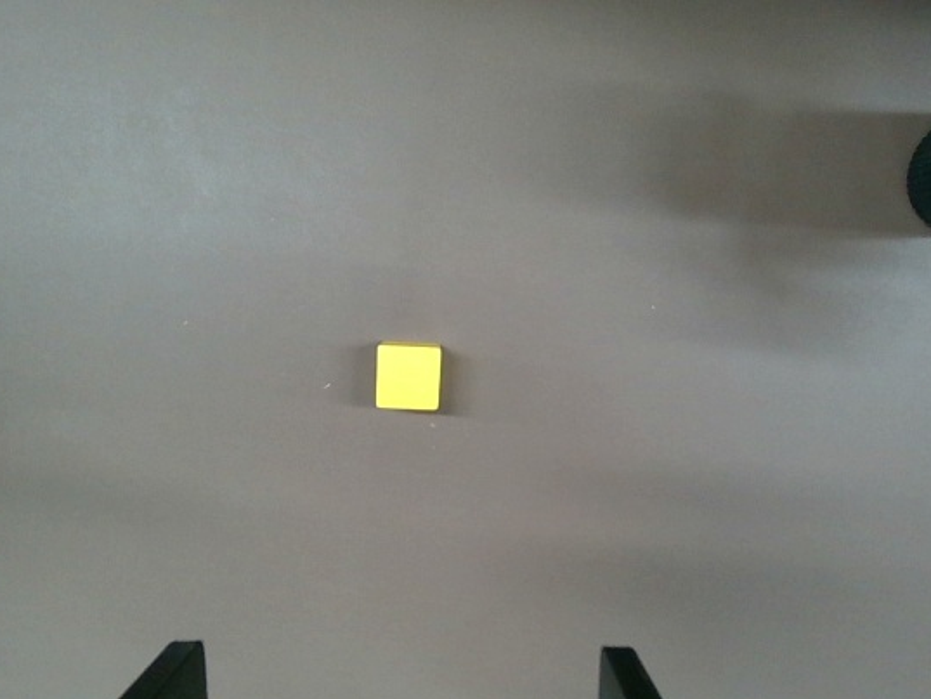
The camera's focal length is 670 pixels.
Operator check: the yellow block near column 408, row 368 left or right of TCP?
left
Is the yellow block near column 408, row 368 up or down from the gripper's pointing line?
up
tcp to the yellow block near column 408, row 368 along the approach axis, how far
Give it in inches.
14.6 in
